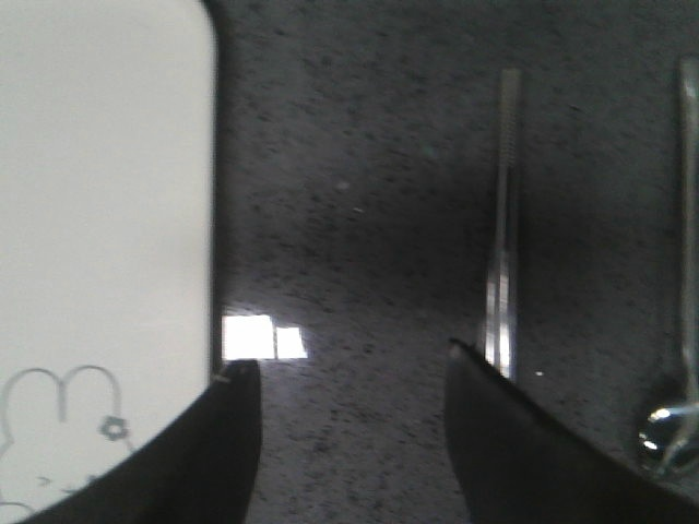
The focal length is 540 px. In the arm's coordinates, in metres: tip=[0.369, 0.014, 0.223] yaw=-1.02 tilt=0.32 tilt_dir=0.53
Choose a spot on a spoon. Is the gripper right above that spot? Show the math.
Spoon: pixel (668, 436)
Going straight down, the gripper lands at: (355, 313)
Offset right in the picture ≈ 0.134 m
Offset up in the picture ≈ -0.057 m
Picture right, in the arm's axes = (cos(yaw), sin(yaw)) = (cos(-1.02), sin(-1.02)) = (0.523, -0.852)
Picture up, in the arm's axes = (-sin(yaw), cos(yaw)) = (0.852, 0.523)
Move = offset right × picture right + offset up × picture up = 0.134 × (0.523, -0.852) + (-0.057) × (0.852, 0.523) = (0.022, -0.144) m
New position = tip + move = (0.369, 0.014) + (0.022, -0.144) = (0.391, -0.130) m
Length of the move = √(0.022² + (-0.144)²) = 0.146 m
Lined up (within 0.02 m)? 0.146 ≥ 0.02, so no
